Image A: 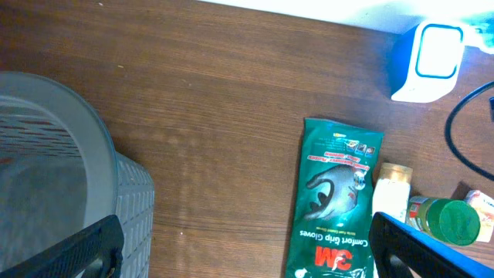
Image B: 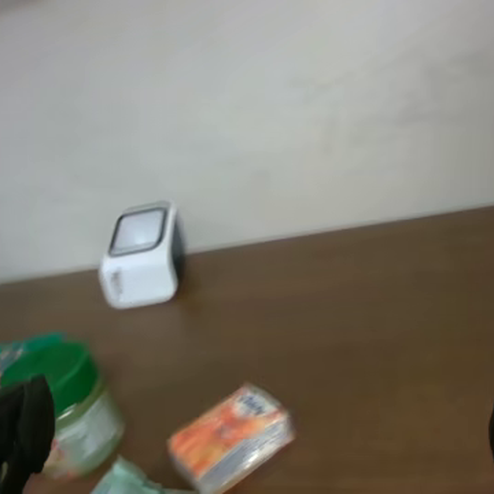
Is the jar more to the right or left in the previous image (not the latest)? right
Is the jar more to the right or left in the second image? left
